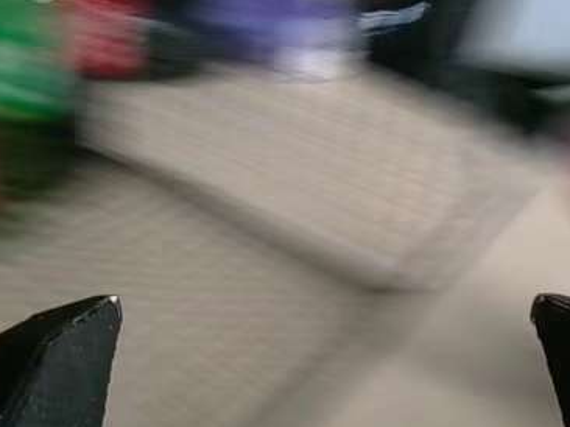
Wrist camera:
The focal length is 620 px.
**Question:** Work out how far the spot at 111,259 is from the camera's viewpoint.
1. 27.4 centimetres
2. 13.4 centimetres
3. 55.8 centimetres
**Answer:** 1

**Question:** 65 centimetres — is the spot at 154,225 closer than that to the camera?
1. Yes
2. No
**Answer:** 1

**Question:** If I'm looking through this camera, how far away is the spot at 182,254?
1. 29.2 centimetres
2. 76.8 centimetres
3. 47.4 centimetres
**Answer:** 1

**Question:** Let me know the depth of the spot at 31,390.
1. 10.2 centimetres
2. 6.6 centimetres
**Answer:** 2

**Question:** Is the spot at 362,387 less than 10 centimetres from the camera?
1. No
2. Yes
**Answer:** 1

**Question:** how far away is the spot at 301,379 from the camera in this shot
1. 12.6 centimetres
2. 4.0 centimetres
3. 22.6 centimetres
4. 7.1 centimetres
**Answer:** 3

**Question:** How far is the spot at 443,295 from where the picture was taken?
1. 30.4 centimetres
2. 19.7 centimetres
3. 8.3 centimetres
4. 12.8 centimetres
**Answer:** 1

